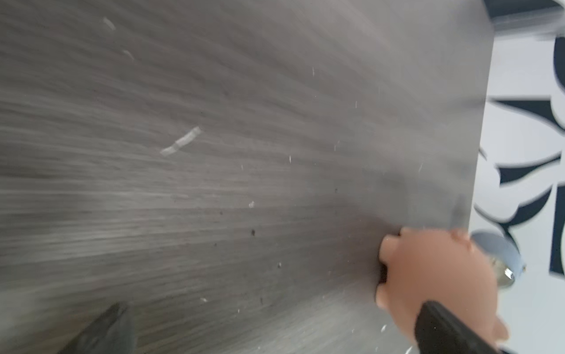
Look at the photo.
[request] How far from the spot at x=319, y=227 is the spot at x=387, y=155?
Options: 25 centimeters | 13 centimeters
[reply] 13 centimeters
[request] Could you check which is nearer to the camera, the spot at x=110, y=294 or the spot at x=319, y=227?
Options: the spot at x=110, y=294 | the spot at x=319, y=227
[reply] the spot at x=110, y=294
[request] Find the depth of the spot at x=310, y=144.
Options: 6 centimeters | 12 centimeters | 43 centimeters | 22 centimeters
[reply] 22 centimeters
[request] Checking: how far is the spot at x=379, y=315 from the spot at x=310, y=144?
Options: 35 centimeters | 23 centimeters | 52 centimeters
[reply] 23 centimeters
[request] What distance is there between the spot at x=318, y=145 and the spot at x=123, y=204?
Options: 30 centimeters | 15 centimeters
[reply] 15 centimeters
